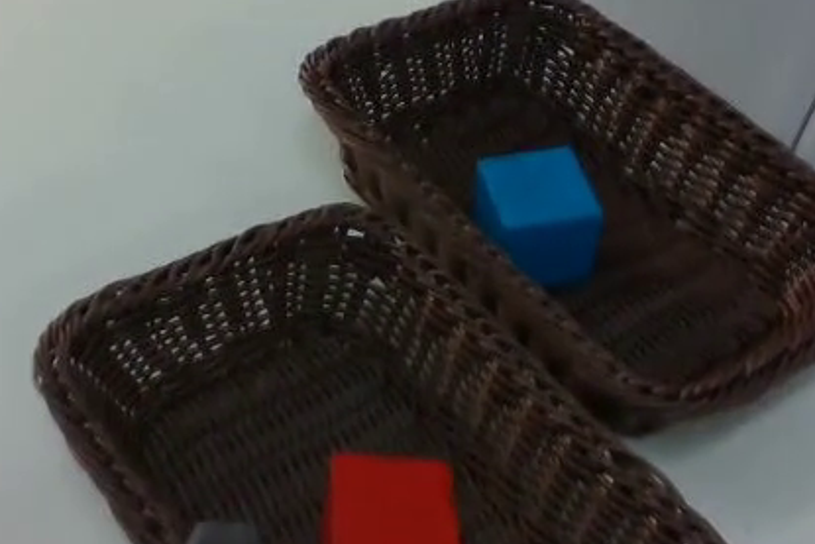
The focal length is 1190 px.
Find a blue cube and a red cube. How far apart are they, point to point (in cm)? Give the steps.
Blue cube: pixel (539, 209), depth ≈ 58.5 cm
Red cube: pixel (391, 515), depth ≈ 46.2 cm
Offset across the image ≈ 15.2 cm
Depth offset = 58.5 - 46.2 = 12.3 cm
Total distance = √(offset across the image² + depth offset²) = √(15.2² + 12.3²) = 19.6 cm
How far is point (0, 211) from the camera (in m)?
0.663
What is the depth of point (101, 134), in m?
0.714
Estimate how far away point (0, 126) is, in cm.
71.5
